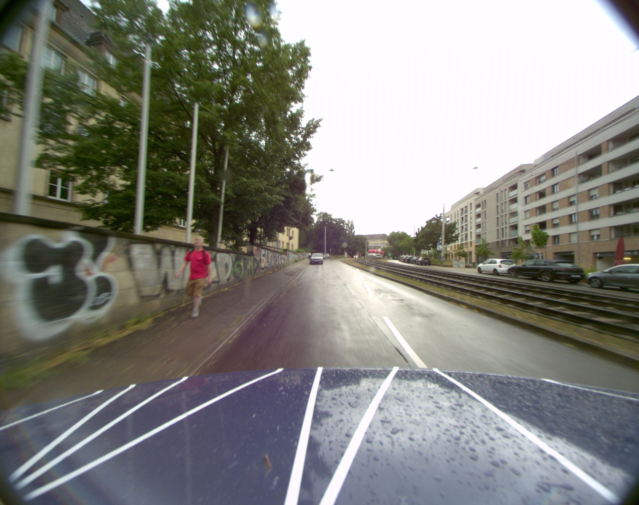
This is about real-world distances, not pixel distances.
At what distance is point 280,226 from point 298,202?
2578 mm

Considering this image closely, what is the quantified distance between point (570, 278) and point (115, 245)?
73.9ft

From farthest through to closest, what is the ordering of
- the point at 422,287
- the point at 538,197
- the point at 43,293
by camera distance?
the point at 538,197 > the point at 422,287 > the point at 43,293

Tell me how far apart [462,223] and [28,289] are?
87.2 m

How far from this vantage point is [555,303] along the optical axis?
785cm

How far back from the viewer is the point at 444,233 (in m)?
38.7

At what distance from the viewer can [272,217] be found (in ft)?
48.8

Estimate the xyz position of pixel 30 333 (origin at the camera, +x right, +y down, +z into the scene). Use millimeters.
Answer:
(-3530, 954, 2728)

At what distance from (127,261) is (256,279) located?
27.1ft

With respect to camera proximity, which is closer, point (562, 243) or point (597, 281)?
point (597, 281)

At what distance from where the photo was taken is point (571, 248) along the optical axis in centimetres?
3439

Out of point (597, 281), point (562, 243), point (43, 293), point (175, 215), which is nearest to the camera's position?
point (43, 293)

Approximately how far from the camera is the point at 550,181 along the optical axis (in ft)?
127

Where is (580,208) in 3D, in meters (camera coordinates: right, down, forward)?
(38.30, -6.83, 33.03)

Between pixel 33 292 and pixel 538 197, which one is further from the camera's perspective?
pixel 538 197

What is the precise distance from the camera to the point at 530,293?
9838mm

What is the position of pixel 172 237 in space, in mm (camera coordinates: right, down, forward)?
(-15094, -1805, 22830)

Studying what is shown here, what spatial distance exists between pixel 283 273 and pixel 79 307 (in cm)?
1338

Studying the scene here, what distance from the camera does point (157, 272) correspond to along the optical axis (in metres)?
4.91

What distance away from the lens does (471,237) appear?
2644 inches

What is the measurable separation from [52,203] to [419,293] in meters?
21.7

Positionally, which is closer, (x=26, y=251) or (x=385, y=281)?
(x=26, y=251)

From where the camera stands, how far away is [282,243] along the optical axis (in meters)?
54.0
